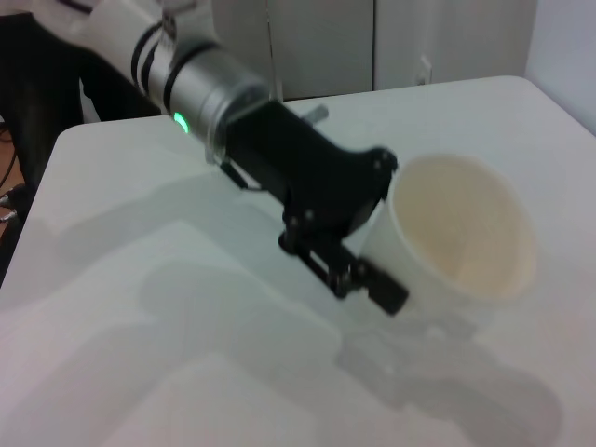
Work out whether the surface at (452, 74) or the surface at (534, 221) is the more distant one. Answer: surface at (452, 74)
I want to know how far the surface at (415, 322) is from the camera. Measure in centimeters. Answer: 43.6
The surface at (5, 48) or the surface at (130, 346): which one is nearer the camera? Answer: surface at (130, 346)
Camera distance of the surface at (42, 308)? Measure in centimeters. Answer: 45.7
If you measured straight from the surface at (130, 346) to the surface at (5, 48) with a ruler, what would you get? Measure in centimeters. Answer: 111.3
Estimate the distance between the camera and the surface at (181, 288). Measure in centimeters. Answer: 47.1
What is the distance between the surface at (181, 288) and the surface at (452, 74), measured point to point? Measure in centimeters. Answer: 99.6
